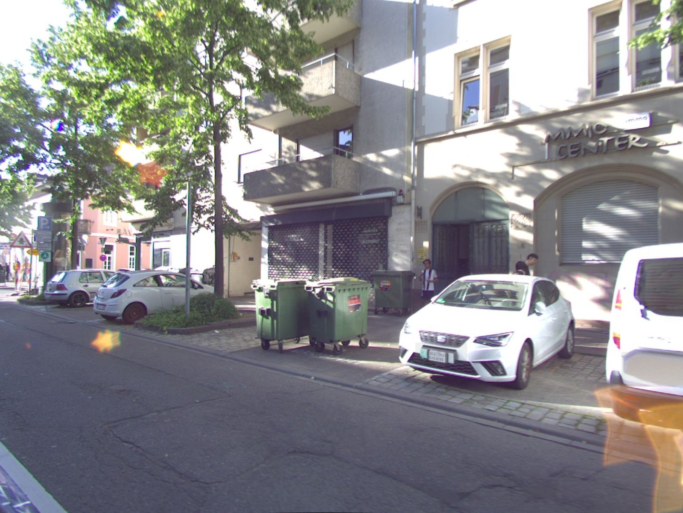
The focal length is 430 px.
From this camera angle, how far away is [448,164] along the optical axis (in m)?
12.8

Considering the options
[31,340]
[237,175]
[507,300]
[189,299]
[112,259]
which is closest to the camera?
[507,300]

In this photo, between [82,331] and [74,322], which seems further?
[74,322]

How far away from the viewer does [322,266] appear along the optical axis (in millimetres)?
15796

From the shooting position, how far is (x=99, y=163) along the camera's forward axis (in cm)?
1673

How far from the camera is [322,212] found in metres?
15.3

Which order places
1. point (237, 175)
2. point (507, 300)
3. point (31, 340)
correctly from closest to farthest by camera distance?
point (507, 300) → point (31, 340) → point (237, 175)

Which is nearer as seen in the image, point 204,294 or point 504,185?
point 504,185

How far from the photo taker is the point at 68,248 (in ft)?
65.3

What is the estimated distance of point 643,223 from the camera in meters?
10.2

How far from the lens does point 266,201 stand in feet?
53.6

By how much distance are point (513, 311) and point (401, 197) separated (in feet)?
26.8

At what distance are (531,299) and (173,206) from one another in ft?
35.4

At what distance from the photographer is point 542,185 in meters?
11.2

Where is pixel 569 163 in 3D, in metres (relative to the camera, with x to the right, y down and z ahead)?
(5.66, -2.26, 10.82)

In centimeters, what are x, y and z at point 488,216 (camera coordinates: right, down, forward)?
(418, -110, 1228)

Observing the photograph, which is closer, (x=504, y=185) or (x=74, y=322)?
(x=504, y=185)

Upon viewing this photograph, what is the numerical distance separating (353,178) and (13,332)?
10559mm

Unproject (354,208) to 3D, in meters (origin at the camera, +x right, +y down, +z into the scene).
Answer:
(0.42, -1.62, 14.86)

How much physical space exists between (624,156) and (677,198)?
4.57 ft

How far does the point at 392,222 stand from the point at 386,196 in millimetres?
840

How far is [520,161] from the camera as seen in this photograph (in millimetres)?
11533

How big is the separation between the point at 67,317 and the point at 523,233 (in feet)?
46.9
